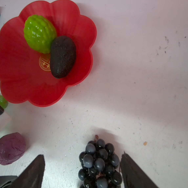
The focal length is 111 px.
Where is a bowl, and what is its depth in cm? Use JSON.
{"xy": [16, 67], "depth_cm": 30.1}
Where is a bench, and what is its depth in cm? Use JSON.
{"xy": [153, 101], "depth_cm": 24.0}
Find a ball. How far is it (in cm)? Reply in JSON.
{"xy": [39, 33], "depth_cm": 25.1}
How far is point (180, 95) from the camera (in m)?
0.23
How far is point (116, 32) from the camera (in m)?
0.29
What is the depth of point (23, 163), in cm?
25.3
